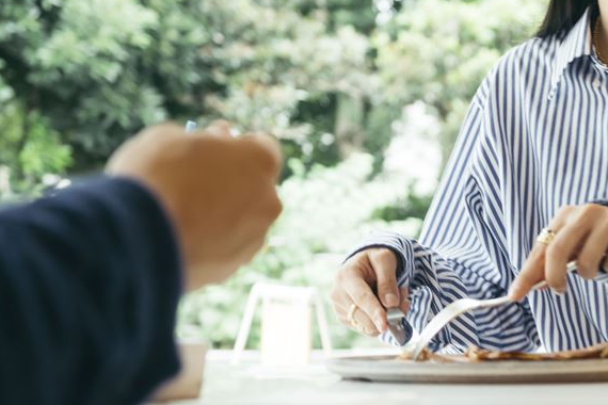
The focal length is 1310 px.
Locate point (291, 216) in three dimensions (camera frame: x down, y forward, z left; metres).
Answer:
(0.09, 7.88, 0.07)

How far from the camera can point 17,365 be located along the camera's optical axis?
427mm

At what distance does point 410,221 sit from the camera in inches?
318

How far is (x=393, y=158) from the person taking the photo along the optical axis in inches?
320

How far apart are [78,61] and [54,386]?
7.16 m

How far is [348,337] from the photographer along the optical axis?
823 cm

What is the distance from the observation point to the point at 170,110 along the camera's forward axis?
7.89 metres

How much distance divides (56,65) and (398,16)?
214cm

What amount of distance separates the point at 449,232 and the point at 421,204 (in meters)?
6.56

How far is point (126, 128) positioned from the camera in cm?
770

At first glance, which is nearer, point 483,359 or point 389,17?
point 483,359

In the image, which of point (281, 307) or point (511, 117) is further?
point (281, 307)

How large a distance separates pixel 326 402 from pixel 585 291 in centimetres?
65

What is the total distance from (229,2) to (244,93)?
538 mm

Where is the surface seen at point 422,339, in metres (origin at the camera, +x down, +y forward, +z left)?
(0.11, 1.08, -0.10)

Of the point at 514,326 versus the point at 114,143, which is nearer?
the point at 514,326

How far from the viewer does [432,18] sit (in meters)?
8.00

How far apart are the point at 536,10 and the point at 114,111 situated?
267cm

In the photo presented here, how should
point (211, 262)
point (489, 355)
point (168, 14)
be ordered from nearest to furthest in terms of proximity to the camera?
point (211, 262), point (489, 355), point (168, 14)

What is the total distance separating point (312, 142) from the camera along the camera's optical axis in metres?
8.10

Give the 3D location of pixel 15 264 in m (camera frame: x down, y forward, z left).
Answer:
(0.02, 0.44, 0.09)

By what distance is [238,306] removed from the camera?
7.59 metres

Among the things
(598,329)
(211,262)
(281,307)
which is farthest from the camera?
(281,307)
